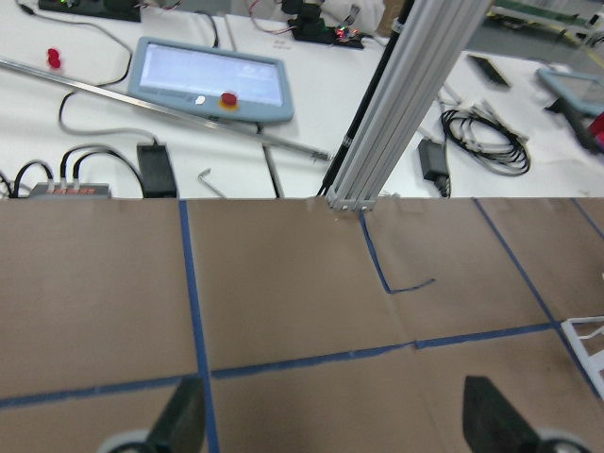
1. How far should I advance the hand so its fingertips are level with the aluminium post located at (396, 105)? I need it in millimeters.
350 mm.
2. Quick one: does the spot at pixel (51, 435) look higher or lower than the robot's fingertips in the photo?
Lower.
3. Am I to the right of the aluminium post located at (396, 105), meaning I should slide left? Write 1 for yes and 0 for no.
0
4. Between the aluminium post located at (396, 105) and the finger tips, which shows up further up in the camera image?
The aluminium post located at (396, 105).
